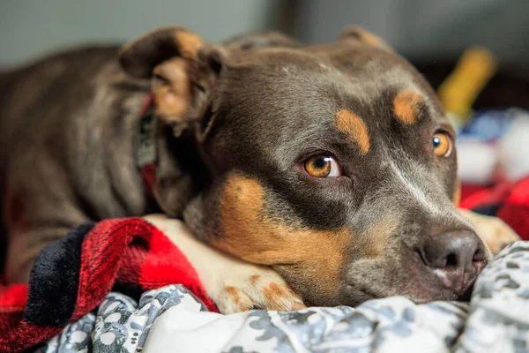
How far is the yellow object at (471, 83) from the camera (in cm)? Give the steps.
Edges: (488, 49), (449, 119)
Real size ≈ 10.3 cm
Apparent size = sqrt((488 - 449)^2 + (119 - 49)^2) = 80 px
Focal length ≈ 780 px
Depth = focal length * real size / apparent size = 780 * 10.3 / 80 = 100.4 cm
